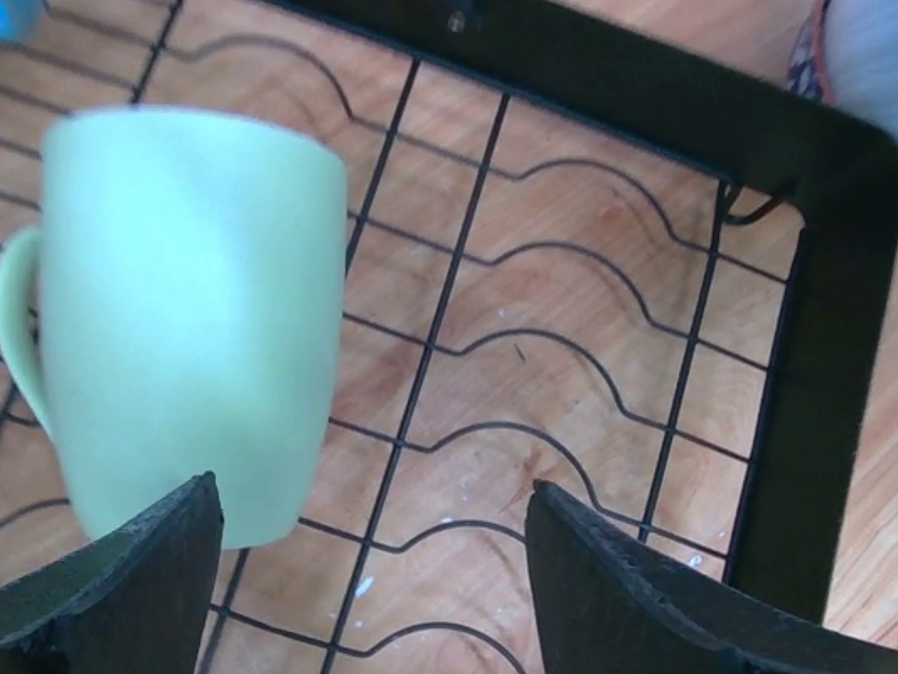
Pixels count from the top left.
Laterally, the pale-green mug at column 176, row 263 lies away from the gripper tips by 45mm left.
Taken left-right from the claw, the dish rack at column 622, row 243 is located 97mm right.
Along the tool axis, the dish rack at column 622, row 243 sits beyond the tool tip by 153mm.
The forward distance from the fingertips along the tool axis to the pale-green mug at column 176, row 263 is 48mm.
